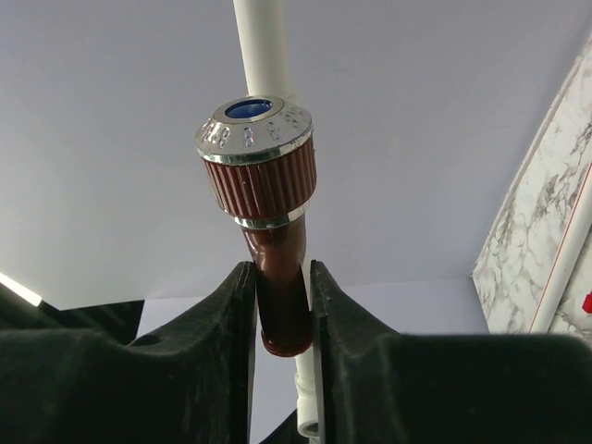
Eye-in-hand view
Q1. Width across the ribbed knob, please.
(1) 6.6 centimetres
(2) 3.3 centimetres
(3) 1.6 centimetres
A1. (2)

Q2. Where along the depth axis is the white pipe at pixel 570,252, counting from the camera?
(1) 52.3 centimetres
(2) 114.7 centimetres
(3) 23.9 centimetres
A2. (1)

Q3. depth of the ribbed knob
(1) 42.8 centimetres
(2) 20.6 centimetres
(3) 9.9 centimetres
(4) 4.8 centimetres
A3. (3)

